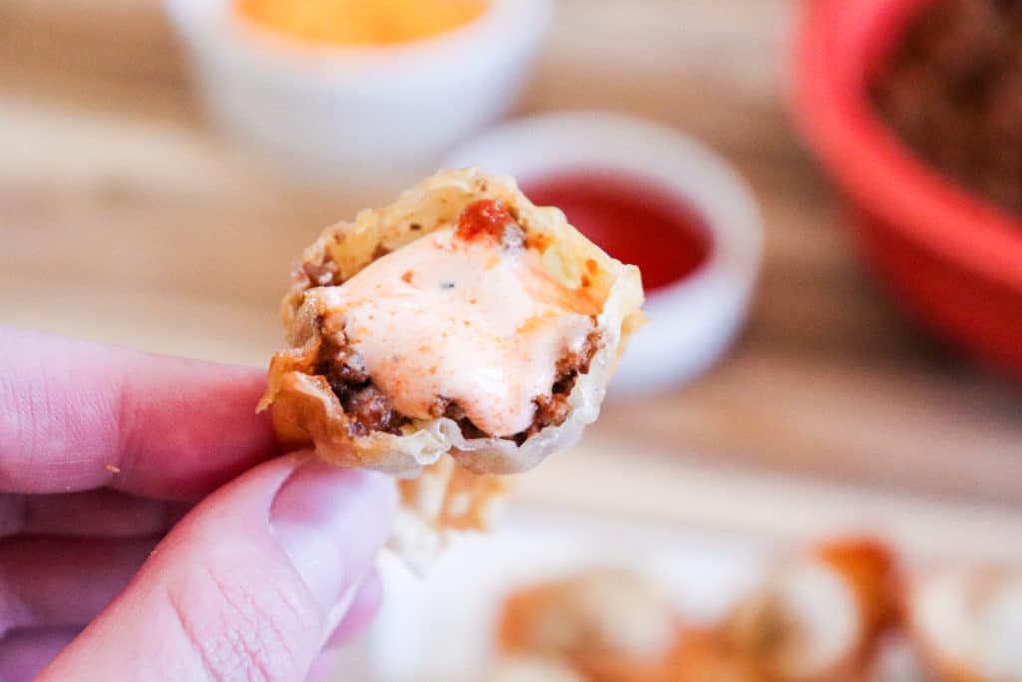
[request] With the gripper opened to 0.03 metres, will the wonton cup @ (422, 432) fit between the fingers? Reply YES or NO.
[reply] NO
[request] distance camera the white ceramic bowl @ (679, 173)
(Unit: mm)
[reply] 360 millimetres
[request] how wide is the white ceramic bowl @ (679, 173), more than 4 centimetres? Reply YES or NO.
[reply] YES
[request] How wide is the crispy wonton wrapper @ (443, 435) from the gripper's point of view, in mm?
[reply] 43 millimetres
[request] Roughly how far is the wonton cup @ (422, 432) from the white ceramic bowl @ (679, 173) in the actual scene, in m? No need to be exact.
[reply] 0.17 metres
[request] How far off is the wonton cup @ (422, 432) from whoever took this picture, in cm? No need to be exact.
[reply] 21 centimetres
